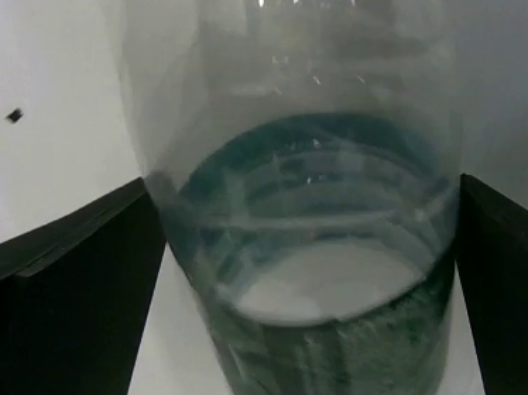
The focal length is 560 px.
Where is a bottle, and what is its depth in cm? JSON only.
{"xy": [288, 55], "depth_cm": 14.0}
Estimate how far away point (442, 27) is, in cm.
13.0
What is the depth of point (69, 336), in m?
0.094
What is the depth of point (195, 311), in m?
0.228
